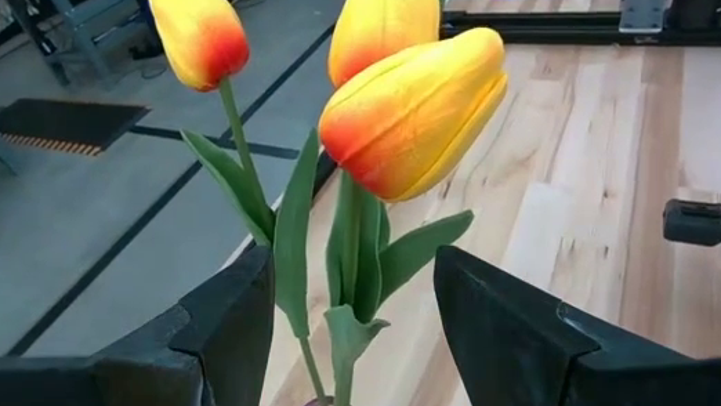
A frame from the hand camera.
### Need to move the gripper away from the flower near 200,29 — which way sideways should it go?
1) left
2) right
2)

### In this shot from the gripper camera, is the broad green leaf near 292,223 aligned to within 10 millimeters with the direction the gripper points?
1) No
2) Yes
1)

### Considering only down and up in the image, which one brings the gripper closer to the flower near 200,29?
1) down
2) up
2)

